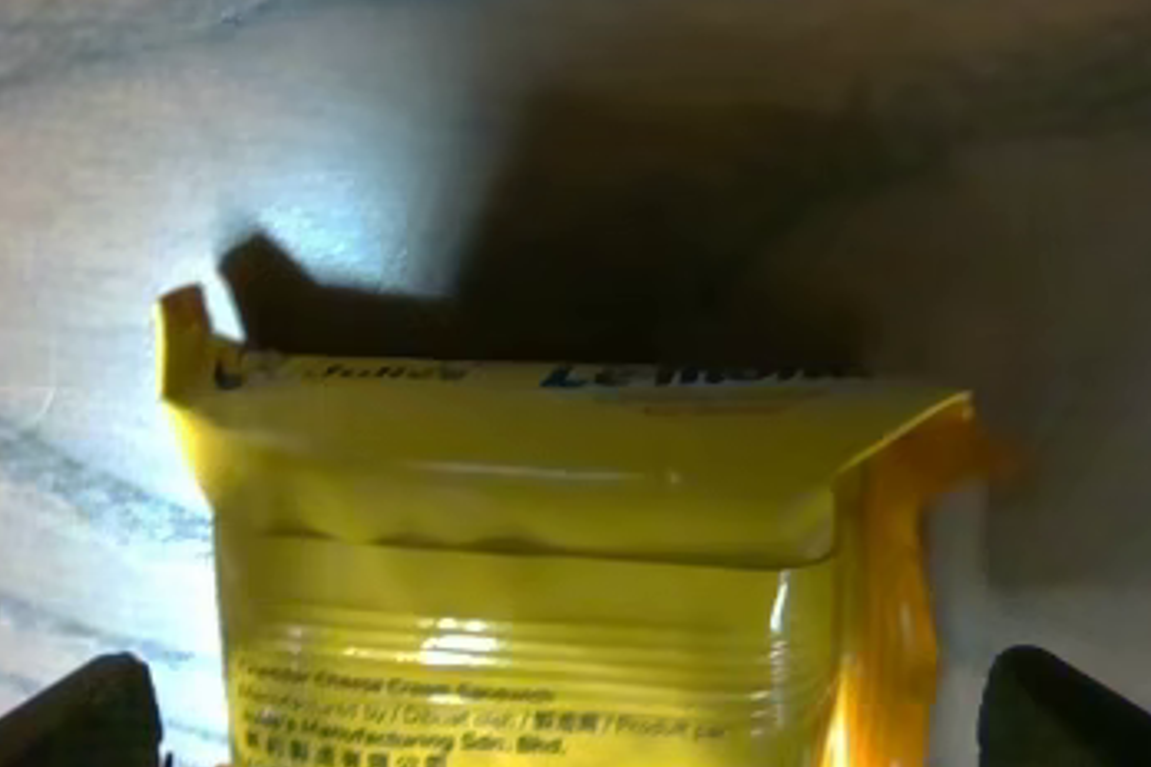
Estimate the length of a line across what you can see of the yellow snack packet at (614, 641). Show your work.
Physical size ≈ 6.6 cm
Opposite edges: (220, 589), (935, 684)
Apparent size = sqrt((935 - 220)^2 + (684 - 589)^2) = 721 px
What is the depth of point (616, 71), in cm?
10.0
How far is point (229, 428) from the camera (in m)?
0.091
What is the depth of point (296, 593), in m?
0.090
